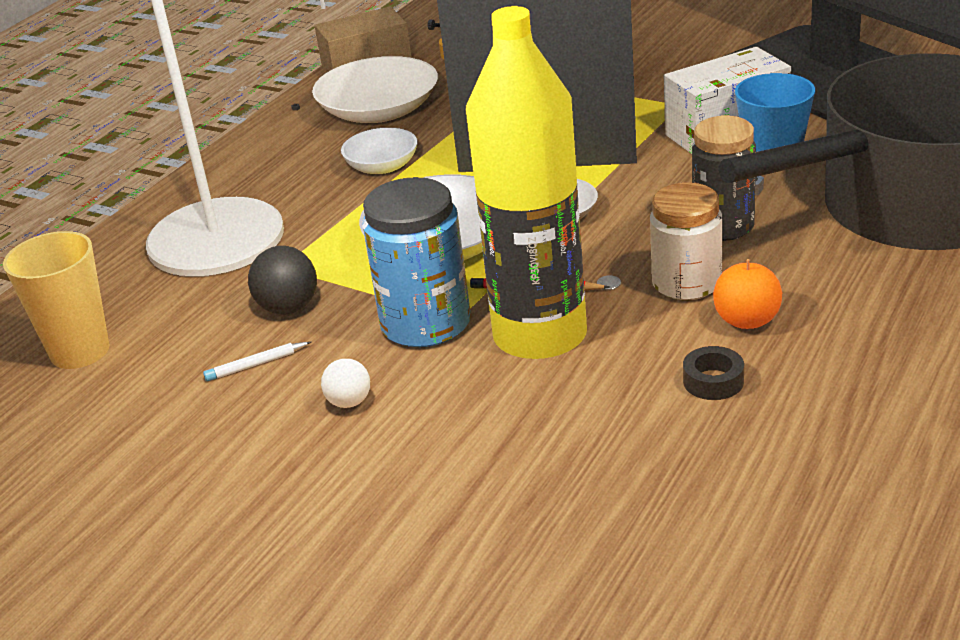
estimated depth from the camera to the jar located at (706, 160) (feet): 4.3
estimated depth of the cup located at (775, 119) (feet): 4.6
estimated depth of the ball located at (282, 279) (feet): 4.2
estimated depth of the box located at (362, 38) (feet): 5.7
